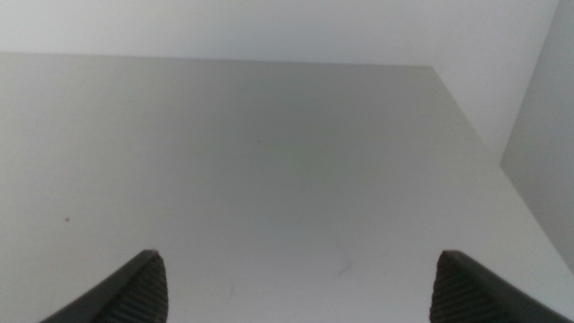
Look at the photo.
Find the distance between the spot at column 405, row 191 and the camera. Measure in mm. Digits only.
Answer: 391
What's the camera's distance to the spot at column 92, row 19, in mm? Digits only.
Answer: 591
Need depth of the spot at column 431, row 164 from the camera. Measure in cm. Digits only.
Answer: 43.0
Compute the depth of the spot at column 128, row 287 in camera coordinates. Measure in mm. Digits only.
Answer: 93
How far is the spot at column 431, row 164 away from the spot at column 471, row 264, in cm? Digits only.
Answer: 34.0
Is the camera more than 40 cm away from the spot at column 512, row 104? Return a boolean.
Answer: true
